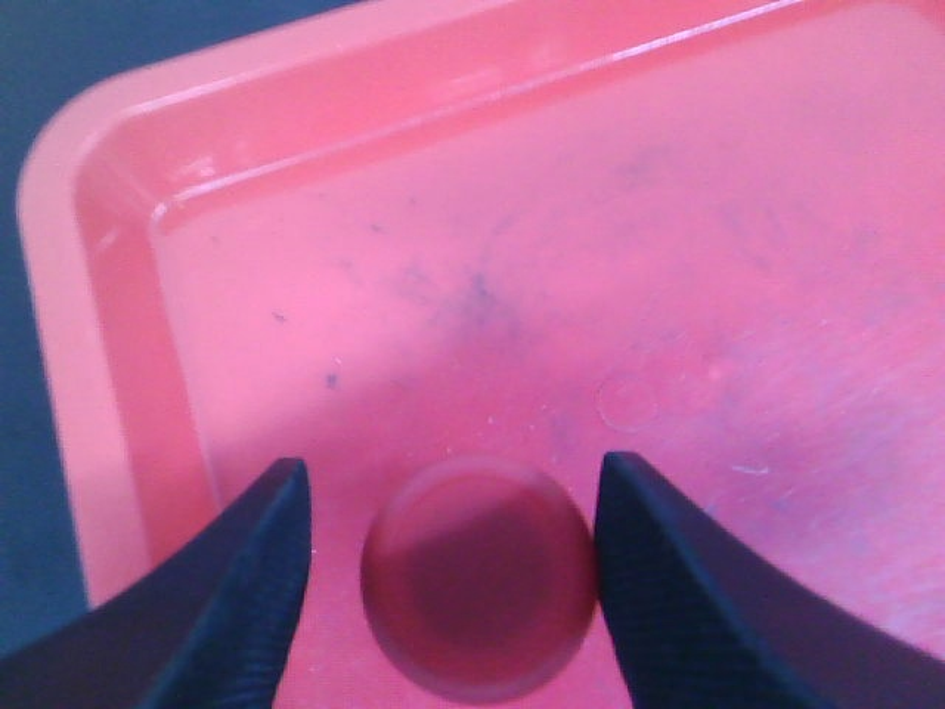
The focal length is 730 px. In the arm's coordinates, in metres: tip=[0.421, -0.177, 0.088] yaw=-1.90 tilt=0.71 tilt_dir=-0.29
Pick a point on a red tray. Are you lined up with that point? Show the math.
Red tray: pixel (386, 240)
Spot straight below the gripper: (458, 504)
Error right in the picture: about -0.023 m
Error up in the picture: about 0.090 m
Picture right, in the arm's axes = (cos(yaw), sin(yaw)) = (cos(-1.90), sin(-1.90)) = (-0.323, -0.946)
Picture up, in the arm's axes = (-sin(yaw), cos(yaw)) = (0.946, -0.323)
Move = error right * picture right + error up * picture up = -0.023 * (-0.323, -0.946) + 0.090 * (0.946, -0.323) = (0.093, -0.007) m
Goal = tip + move = (0.421, -0.177) + (0.093, -0.007) = (0.514, -0.184) m
Distance to move = sqrt(0.093^2 + (-0.007)^2) = 0.093 m
Lined up (within 0.02 m)? 0.093 >= 0.02, so no
